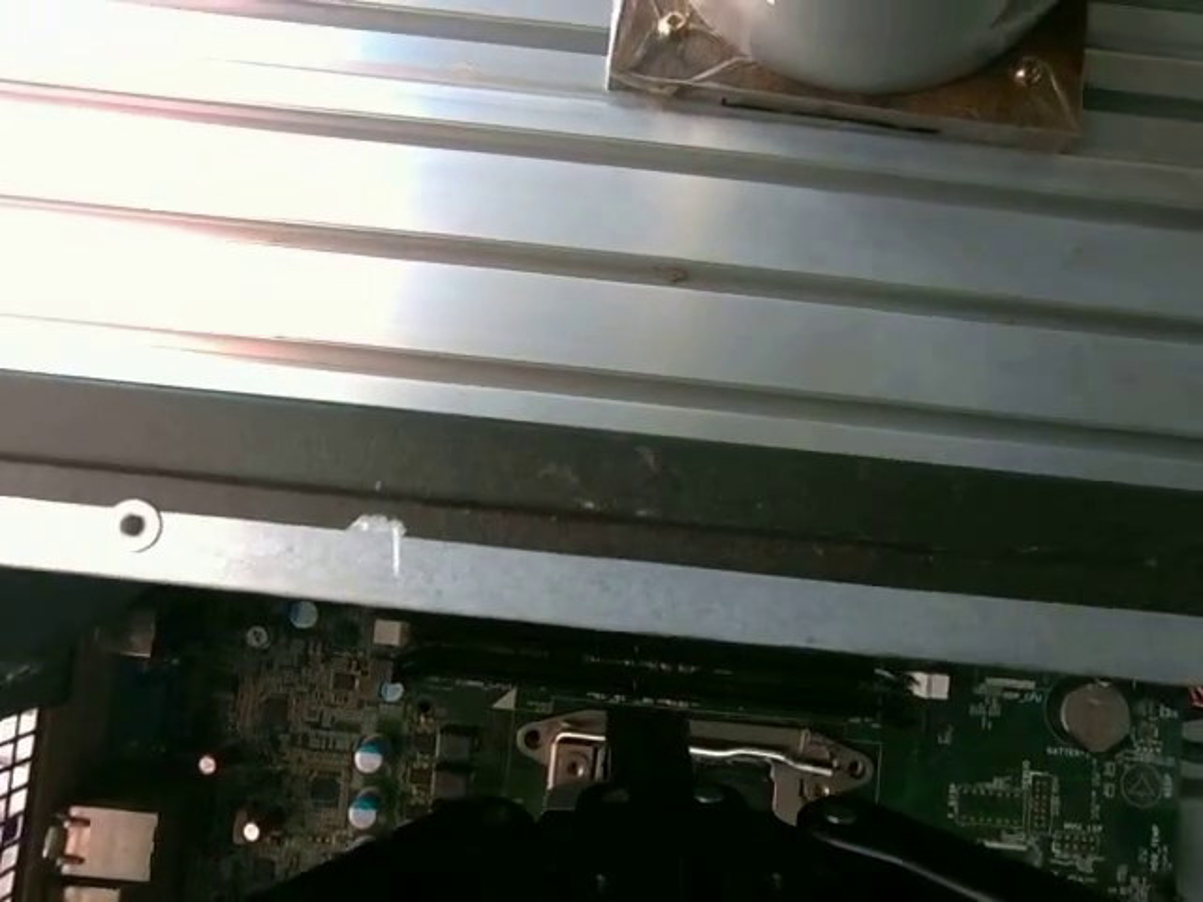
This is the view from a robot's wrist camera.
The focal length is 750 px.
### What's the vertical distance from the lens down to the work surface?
~23.9 cm

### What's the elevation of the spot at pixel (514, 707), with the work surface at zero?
~1.9 cm

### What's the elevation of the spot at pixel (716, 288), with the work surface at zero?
~0.0 cm

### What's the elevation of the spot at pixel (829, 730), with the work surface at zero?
~2.0 cm

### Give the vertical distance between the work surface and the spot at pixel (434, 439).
~17.0 cm

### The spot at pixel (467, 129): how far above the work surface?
~0.0 cm

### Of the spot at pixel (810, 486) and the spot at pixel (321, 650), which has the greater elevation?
The spot at pixel (810, 486)

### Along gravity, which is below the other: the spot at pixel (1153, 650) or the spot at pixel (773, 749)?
The spot at pixel (773, 749)

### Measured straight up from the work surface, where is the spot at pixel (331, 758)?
~1.8 cm

